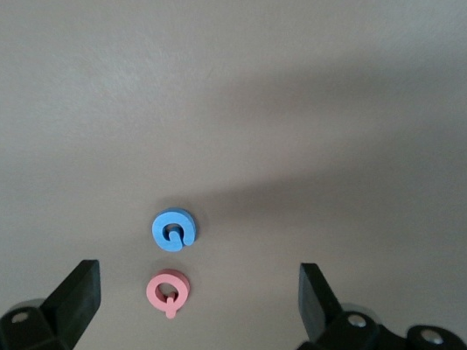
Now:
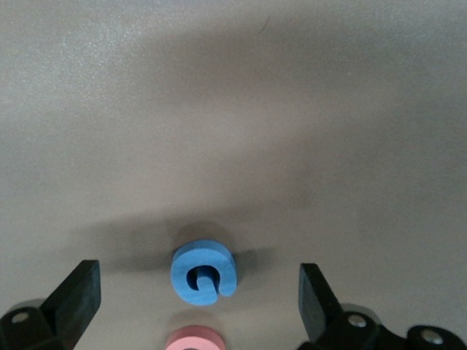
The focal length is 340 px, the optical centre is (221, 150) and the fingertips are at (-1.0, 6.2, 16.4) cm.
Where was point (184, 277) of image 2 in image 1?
[160, 231]
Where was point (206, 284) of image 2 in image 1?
[175, 237]
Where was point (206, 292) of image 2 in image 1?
[175, 242]
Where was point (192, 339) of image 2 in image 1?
[165, 275]
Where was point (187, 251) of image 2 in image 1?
[163, 213]
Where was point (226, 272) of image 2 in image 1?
[188, 229]
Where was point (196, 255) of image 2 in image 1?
[169, 217]
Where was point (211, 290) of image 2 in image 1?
[178, 241]
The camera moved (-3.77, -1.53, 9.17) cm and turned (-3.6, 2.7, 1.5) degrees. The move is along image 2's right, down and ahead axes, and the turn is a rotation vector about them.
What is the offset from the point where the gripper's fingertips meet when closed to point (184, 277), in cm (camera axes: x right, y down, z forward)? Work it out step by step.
Match in image 1: (160, 231)
Lens distortion: small
Corrected for the turn = (160, 231) rotated by (3.6, -2.7, -1.5) degrees = (146, 211)
Disparity in y = 211 - 277 = -66 px
Pixels from centre = 211 - 150 = 61 px
Depth = (focal length · move down - pixels from centre · move ahead) / disparity = (340 · (-1.53) - 61 · 9.17) / (-66) = (-520.2 - 559.37) / (-66) = -1079.57 / (-66) = 16.4 cm
Right of the camera = (x - centre x) · depth / focal length = (184 - 221) · 16.4 / 340 = -1.8 cm
Down from the camera = (y - centre y) · depth / focal length = (277 - 150) · 16.4 / 340 = 6.1 cm
From the fingertips = (right, down, depth) - fingertips = (-1.8, 6.1, 16.4) - (-1.0, 6.2, 16.4) = (-0.8, -0.1, 0.0) cm
Is that point where the fingertips would close? yes
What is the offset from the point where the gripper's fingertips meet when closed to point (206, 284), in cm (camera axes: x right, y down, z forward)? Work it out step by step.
Match in image 1: (175, 237)
Lens distortion: small
Corrected for the turn = (175, 237) rotated by (3.6, -2.7, -1.5) degrees = (161, 216)
Disparity in y = 216 - 284 = -68 px
Pixels from centre = 216 - 150 = 66 px
Depth = (focal length · move down - pixels from centre · move ahead) / disparity = (340 · (-1.53) - 66 · 9.17) / (-68) = (-520.2 - 605.22) / (-68) = -1125.42 / (-68) = 16.6 cm
Right of the camera = (x - centre x) · depth / focal length = (206 - 221) · 16.6 / 340 = -0.7 cm
Down from the camera = (y - centre y) · depth / focal length = (284 - 150) · 16.6 / 340 = 6.5 cm
From the fingertips = (right, down, depth) - fingertips = (-0.7, 6.5, 16.6) - (-1.0, 6.2, 16.4) = (0.3, 0.3, 0.2) cm
Is that point where the fingertips would close? yes
